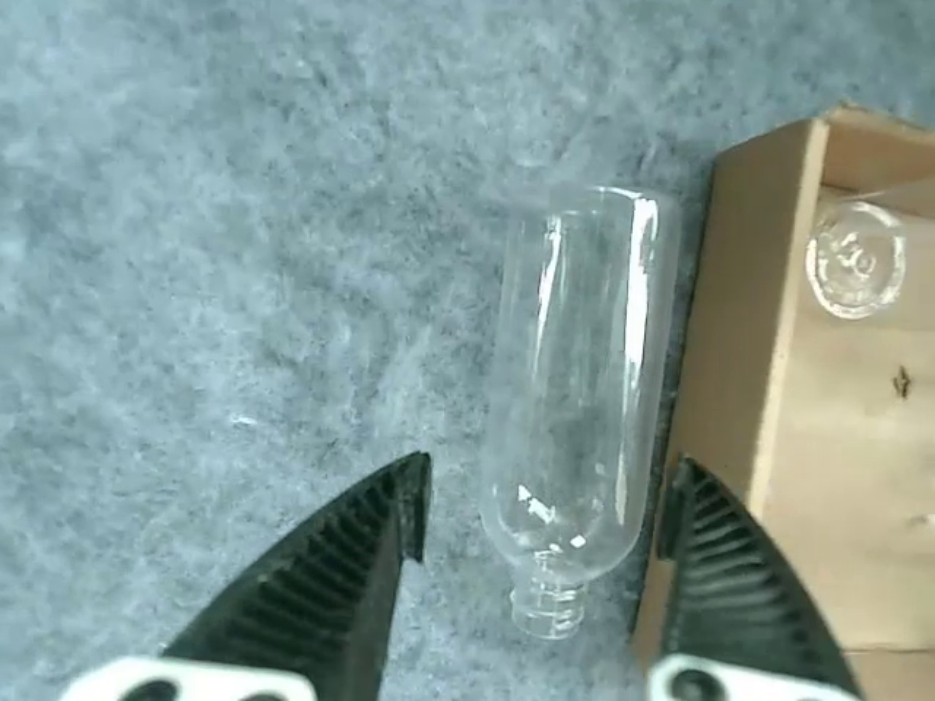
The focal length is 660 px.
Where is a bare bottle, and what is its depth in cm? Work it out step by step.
Location: (577, 380)
Edge pixels: (543, 637), (602, 187)
Apparent size = sqrt((602 - 543)^2 + (637 - 187)^2) = 454 px
Real size: about 13.0 cm
Depth = focal length * real size / apparent size = 660 * 13.0 / 454 = 18.9 cm
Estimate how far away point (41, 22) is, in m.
0.15
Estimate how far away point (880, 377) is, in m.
0.21
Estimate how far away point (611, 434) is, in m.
0.19
